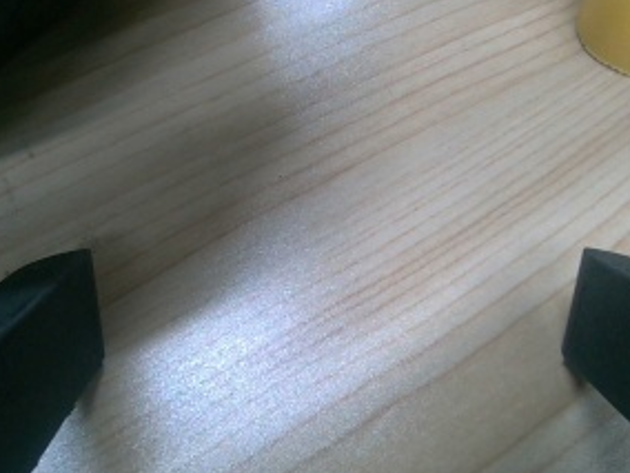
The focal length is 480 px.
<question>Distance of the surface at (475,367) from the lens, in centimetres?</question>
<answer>10.2</answer>
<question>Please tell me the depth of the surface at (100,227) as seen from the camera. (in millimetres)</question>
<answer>109</answer>
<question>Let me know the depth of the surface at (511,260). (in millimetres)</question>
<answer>113</answer>
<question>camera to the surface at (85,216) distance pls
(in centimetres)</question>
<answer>11.0</answer>
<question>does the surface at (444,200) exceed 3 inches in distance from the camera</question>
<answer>yes</answer>
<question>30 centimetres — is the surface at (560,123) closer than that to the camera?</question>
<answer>yes</answer>
